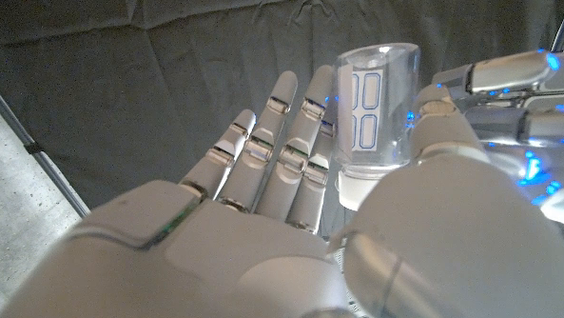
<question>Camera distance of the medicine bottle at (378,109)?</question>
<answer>10.8 centimeters</answer>
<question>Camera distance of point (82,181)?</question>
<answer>62.8 centimeters</answer>
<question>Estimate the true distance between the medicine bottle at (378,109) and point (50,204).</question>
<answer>93.4 centimeters</answer>
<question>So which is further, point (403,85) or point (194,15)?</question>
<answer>point (194,15)</answer>
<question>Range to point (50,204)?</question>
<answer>64.0 centimeters</answer>
